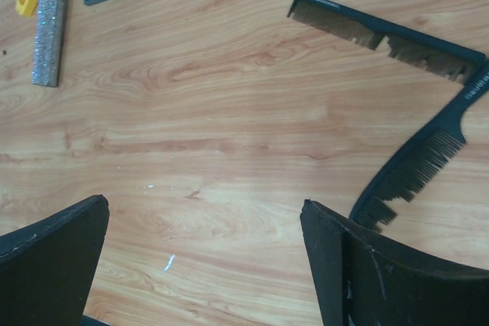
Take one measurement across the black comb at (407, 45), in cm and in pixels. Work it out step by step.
Actual size ≈ 18.2 cm
Endpoints: (291, 6), (477, 69)
Size in the image = √((477 - 291)² + (69 - 6)²) = 196 px
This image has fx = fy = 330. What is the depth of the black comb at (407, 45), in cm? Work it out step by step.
Distance = focal length × actual size / size in the image = 330 × 18.2 / 196 = 30.6 cm
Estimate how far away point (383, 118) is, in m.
0.301
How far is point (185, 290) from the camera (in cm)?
41.7
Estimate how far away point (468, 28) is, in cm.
26.9
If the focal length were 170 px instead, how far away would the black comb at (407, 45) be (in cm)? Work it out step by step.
Distance = focal length × actual size / size in the image = 170 × 18.2 / 196 = 15.8 cm
